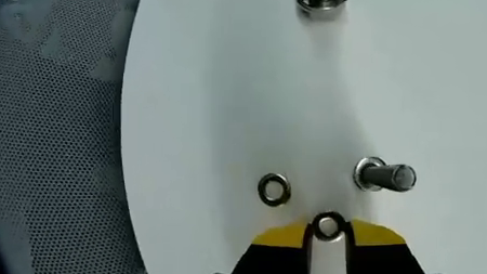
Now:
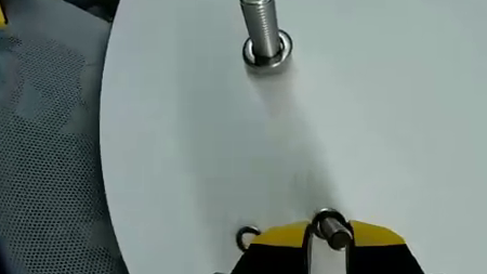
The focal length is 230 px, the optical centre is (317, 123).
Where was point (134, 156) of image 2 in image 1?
[158, 89]
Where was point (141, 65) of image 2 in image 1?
[180, 0]
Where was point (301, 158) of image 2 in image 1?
[343, 109]
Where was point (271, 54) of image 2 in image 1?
out of view
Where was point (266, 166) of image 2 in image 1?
[304, 112]
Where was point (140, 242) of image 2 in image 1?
[147, 181]
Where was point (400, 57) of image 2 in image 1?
[453, 30]
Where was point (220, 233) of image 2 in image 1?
[239, 179]
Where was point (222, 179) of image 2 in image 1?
[252, 120]
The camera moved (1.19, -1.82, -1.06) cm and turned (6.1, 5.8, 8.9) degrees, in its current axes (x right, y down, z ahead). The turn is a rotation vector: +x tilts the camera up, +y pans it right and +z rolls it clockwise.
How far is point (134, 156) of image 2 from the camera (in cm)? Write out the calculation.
Match in image 1: (158, 89)
Lens distortion: too large to triangulate
Estimated depth ~ 14.1 cm
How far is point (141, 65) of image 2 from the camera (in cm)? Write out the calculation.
Match in image 1: (180, 0)
Lens distortion: too large to triangulate
Estimated depth ~ 16.7 cm
